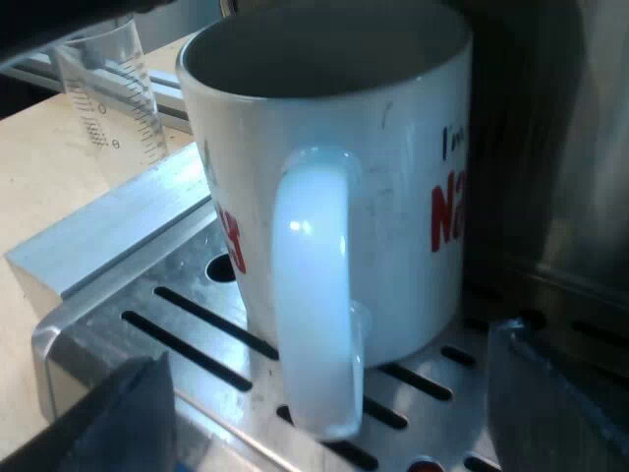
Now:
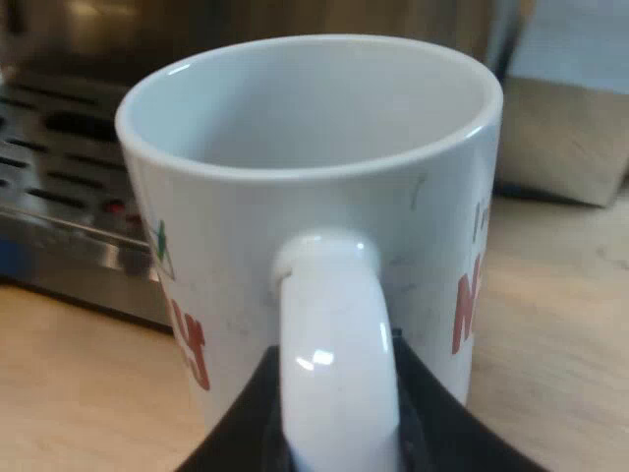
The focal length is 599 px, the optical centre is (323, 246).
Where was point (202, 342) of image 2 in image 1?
moved
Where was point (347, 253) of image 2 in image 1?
moved
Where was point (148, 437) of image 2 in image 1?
out of view
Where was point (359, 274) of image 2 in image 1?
moved
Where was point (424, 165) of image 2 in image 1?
moved
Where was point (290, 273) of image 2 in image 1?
moved
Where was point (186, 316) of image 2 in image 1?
moved
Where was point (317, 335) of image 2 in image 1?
moved
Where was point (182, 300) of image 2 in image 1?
moved
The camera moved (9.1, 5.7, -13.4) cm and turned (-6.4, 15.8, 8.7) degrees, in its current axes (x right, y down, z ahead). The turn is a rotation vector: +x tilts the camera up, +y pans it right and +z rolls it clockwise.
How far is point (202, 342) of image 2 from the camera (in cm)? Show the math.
In image 1: it moved, so can't triangulate
Depth by eye ~ 13.2 cm
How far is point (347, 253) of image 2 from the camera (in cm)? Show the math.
In image 1: it moved, so can't triangulate
Depth by eye ~ 10.5 cm
